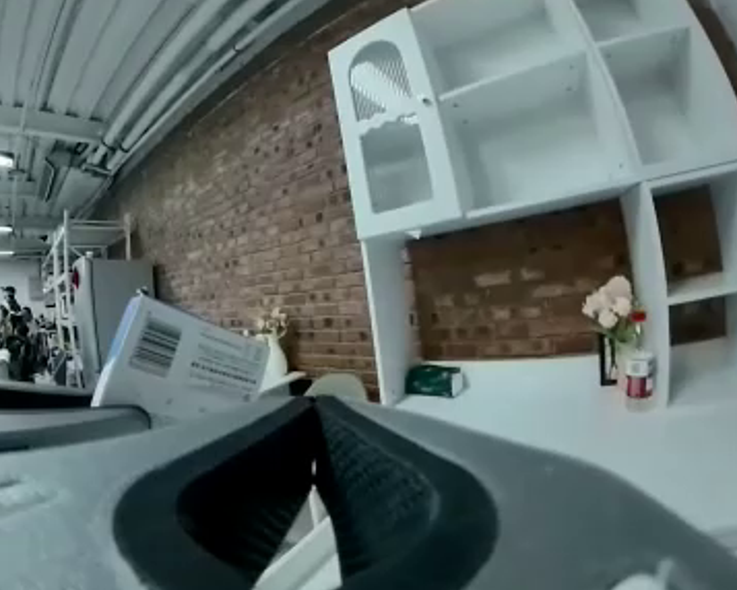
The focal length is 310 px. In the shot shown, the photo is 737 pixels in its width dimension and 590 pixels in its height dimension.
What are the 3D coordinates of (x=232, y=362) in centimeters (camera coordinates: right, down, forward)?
(-7.7, 4.1, 16.9)

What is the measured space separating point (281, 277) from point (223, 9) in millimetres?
1553

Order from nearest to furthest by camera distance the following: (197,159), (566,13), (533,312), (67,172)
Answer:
(566,13)
(533,312)
(197,159)
(67,172)

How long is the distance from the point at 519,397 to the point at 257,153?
64.31 inches

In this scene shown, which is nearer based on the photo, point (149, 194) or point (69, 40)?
point (69, 40)

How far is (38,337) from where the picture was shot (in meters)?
3.188

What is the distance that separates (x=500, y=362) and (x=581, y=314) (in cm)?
29.5

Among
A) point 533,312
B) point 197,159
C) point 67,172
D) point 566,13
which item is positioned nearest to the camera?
point 566,13

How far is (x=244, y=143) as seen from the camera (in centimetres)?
155.8

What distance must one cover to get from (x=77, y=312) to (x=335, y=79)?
264.2 centimetres

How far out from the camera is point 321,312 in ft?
4.686

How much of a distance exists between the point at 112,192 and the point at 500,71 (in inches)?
157.80

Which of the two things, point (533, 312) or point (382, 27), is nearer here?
point (382, 27)

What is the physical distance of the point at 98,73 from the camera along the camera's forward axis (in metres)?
1.404

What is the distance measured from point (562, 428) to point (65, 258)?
321.8 cm

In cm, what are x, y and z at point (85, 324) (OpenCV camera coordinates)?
(-209.7, 32.3, 179.5)

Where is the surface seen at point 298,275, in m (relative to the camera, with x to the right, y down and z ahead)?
(-0.336, -0.090, 1.467)

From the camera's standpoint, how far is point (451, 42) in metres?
0.869

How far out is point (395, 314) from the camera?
103.6cm

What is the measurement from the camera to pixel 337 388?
1266 mm

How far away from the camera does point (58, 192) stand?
253.3cm

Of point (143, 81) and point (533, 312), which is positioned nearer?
point (533, 312)

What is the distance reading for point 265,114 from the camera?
1457 millimetres
